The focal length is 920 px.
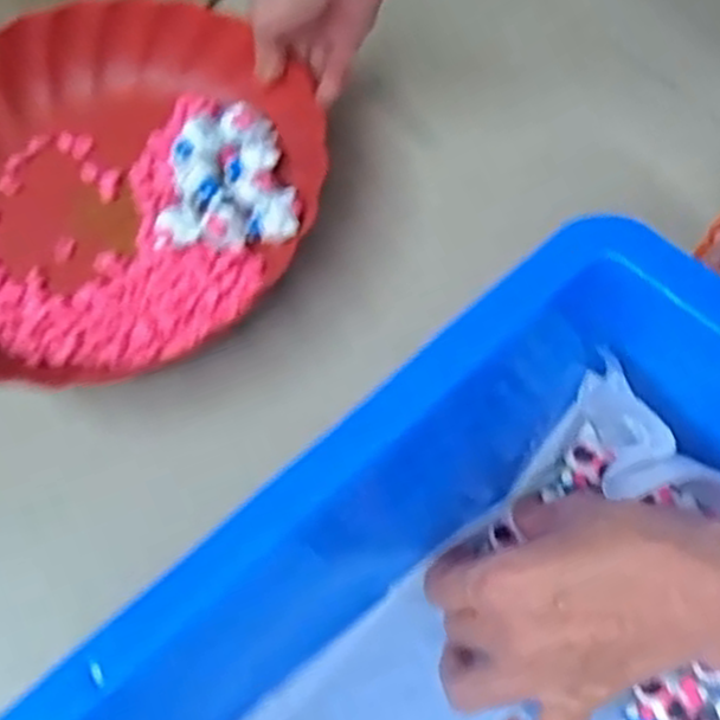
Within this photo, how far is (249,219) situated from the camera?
1.754 feet

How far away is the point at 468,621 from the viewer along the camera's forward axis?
0.355 metres

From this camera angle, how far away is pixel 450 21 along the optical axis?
0.639 m

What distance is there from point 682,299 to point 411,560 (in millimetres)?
159

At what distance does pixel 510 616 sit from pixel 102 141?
0.402 metres

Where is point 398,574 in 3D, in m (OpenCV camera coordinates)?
(0.017, 0.089, 0.387)

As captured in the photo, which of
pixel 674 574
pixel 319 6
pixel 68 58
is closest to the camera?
pixel 674 574

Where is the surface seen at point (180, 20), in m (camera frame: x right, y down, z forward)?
(-0.106, -0.203, 0.559)

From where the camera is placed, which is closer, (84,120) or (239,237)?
(239,237)

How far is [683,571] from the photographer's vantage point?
29.8 centimetres

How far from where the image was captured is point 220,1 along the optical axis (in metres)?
0.661

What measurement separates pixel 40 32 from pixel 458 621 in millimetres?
420

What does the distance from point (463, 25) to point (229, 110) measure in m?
0.195

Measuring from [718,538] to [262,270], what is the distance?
31.1 centimetres

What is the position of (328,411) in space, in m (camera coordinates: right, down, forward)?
(-0.020, 0.035, 0.645)

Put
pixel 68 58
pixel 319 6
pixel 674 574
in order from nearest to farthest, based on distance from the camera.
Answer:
1. pixel 674 574
2. pixel 319 6
3. pixel 68 58

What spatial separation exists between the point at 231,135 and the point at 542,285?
0.290m

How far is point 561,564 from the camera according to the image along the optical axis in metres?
0.324

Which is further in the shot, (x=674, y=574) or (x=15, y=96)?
(x=15, y=96)

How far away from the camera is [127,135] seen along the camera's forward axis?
0.588m

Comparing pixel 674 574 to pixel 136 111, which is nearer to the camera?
pixel 674 574

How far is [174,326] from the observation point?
1.702 ft

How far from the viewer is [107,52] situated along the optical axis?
56.9 cm
